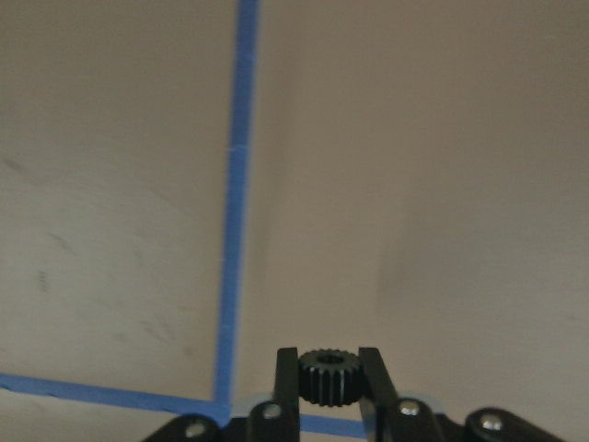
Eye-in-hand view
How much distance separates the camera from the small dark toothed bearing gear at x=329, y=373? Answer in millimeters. 133
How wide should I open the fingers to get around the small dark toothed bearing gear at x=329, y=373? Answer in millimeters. 20
